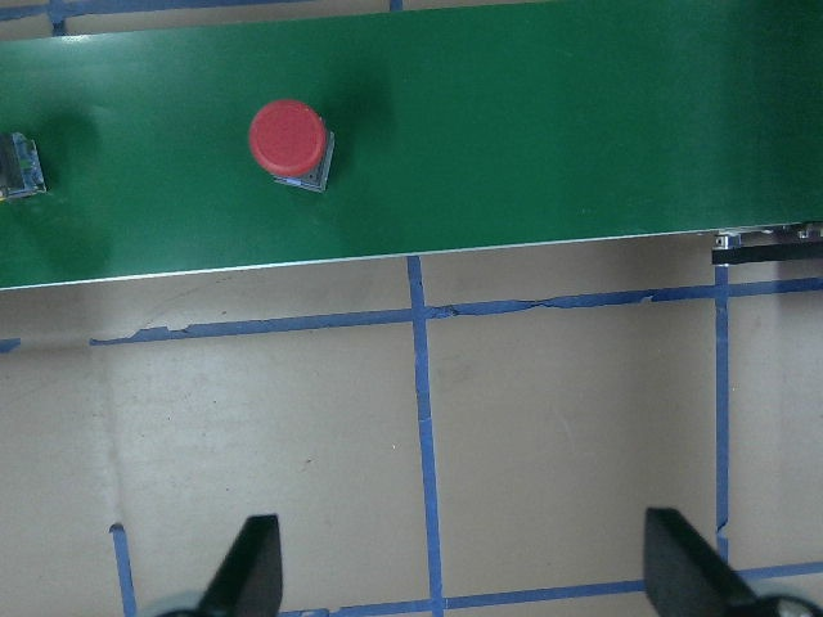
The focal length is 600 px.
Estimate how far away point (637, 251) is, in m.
0.46
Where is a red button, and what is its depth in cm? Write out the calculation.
Location: (287, 135)
Opposite edges: (288, 99), (288, 176)
Size in pixels = 176 - 99 = 77 px
Actual size: about 4.0 cm
Depth = focal length * actual size / size in pixels = 600 * 4.0 / 77 = 31.2 cm
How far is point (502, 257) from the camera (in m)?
0.46
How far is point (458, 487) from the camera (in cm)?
47.7
